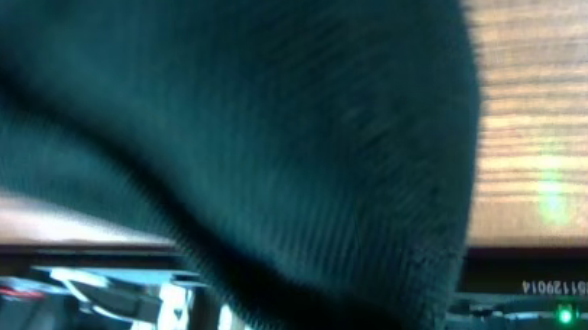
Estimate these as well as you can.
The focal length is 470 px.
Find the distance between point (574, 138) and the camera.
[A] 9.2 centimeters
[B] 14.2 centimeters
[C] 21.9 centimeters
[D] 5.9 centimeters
[B] 14.2 centimeters
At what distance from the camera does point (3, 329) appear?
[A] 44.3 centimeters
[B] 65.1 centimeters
[A] 44.3 centimeters
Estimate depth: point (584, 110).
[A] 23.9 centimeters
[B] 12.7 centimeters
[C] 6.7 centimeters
[B] 12.7 centimeters
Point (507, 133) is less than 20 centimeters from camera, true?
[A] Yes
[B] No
[A] Yes
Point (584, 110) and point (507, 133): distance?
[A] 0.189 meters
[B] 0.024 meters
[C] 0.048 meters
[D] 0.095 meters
[B] 0.024 meters
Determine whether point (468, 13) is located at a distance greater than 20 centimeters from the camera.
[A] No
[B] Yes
[A] No
